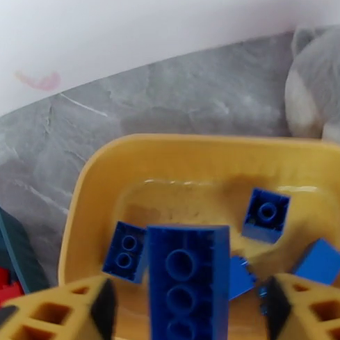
- Euclidean distance to the yellow tub @ x=221, y=145 from fingertips: 5.8 inches.
